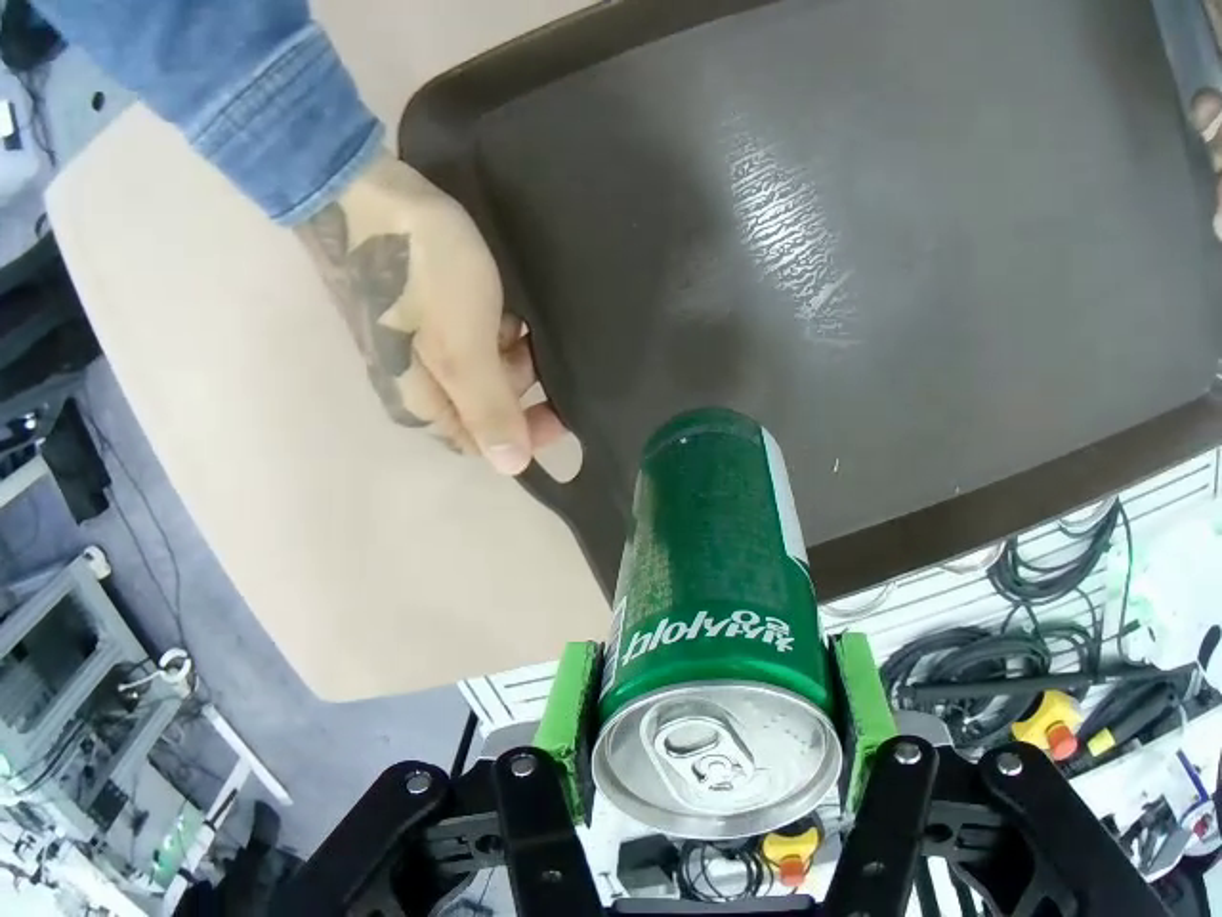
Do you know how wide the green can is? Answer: 42 mm
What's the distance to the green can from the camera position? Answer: 131 mm
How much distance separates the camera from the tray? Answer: 271 mm
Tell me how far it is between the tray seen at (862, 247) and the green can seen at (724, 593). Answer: 202 mm
